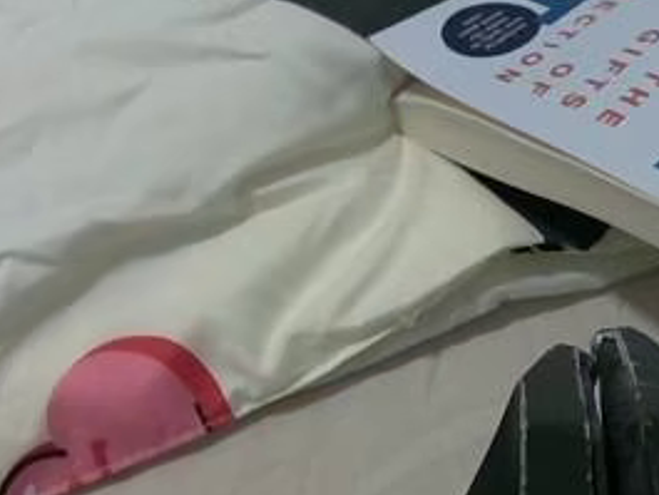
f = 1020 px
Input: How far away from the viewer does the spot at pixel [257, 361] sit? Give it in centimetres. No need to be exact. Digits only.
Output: 31
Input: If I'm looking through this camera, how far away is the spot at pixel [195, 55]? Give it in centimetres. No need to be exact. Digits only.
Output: 34
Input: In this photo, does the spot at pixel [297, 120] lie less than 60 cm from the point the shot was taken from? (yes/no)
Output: Yes
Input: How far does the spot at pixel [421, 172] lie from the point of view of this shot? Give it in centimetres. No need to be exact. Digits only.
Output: 33
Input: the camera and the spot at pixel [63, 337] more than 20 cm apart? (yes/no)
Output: Yes
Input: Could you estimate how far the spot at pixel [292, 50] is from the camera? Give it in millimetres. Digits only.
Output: 343
